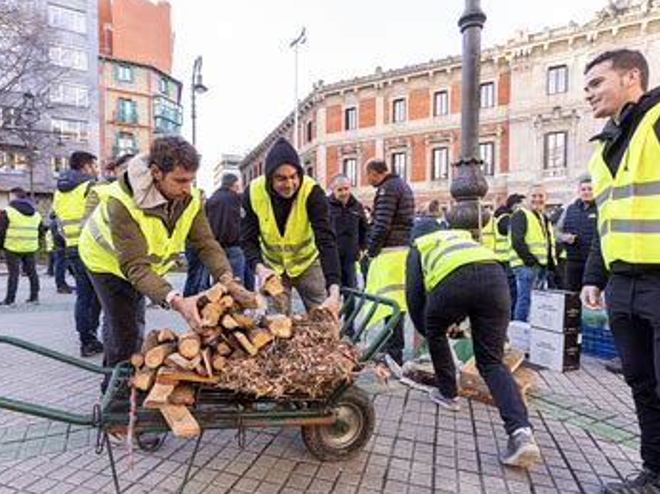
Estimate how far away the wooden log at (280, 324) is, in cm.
230.9
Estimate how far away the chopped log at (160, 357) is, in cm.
211.3
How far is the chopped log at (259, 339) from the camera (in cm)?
224.4
